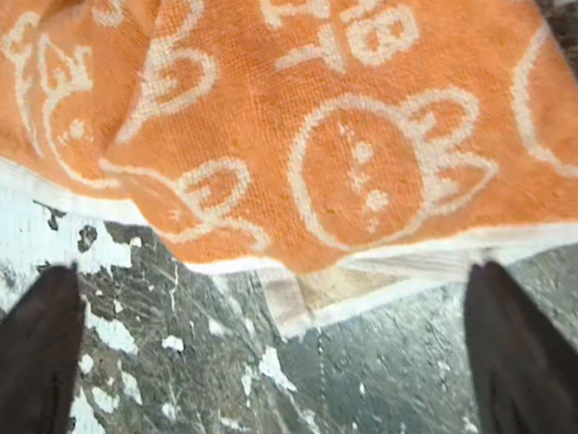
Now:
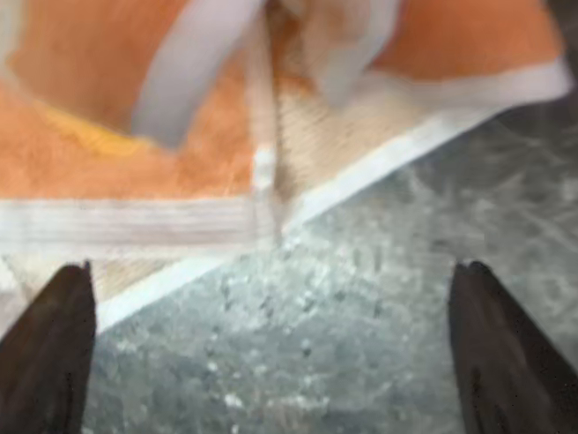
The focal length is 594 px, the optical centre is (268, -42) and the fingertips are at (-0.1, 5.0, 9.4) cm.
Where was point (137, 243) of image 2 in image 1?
[385, 253]
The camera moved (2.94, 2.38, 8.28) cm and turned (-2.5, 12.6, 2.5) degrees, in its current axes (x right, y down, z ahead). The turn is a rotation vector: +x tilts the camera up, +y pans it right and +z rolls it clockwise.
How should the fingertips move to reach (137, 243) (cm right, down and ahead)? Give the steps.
Same point in image 1: (385, 253)
Lens distortion: small
Corrected for the turn = (385, 253) rotated by (2.5, -12.6, -2.5) degrees = (264, 213)
Disparity in x = 264 - 137 = 127 px
Pixels from centre = 264 - 268 = -4 px
Depth = (focal length · move right - pixels from centre · move ahead) / disparity = (594 · 2.94 - (-4) · 8.28) / 127 = (1746.36 - (-33.12)) / 127 = 1779.48 / 127 = 14.0 cm
Right of the camera ≈ -3.1 cm
Down from the camera ≈ 6.3 cm
From the fingertips = (right, down, depth) - fingertips = (-3.1, 6.3, 14.0) - (-0.1, 5.0, 9.4) = (-3.0, 1.3, 4.6) cm
Would the fingertips close on that exact spot? no
